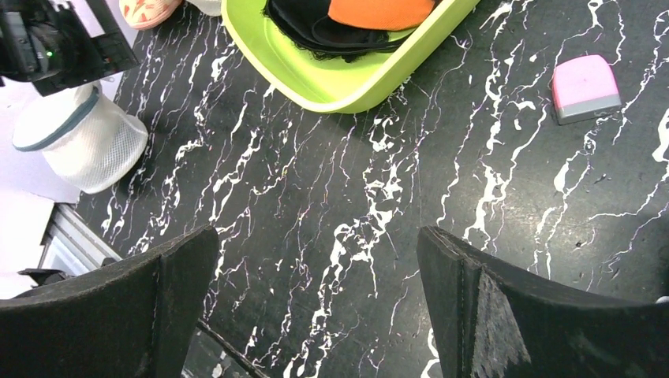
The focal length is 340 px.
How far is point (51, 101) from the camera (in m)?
0.510
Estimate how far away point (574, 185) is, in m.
0.301
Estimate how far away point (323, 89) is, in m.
0.431
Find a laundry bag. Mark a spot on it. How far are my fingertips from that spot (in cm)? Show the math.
Where the fingertips would meet: pixel (315, 231), depth ≈ 14.9 cm
Laundry bag: pixel (75, 126), depth ≈ 49.6 cm
Ahead = object depth − fingertip depth = 49.6 − 14.9 = 34.7 cm
Right of the fingertips ≈ -37.2 cm
Down from the fingertips ≈ -11.4 cm
Straight-line distance = √(ahead² + right² + down²) = √(34.7² + (-37.2)² + (-11.4)²) = 52.1 cm
